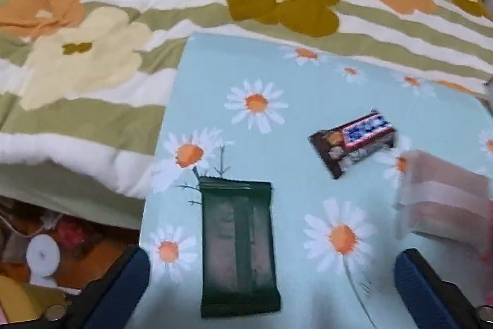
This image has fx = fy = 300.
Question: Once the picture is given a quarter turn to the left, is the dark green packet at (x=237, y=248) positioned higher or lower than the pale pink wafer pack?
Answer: lower

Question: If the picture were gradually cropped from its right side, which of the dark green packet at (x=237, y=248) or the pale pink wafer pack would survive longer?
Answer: the dark green packet

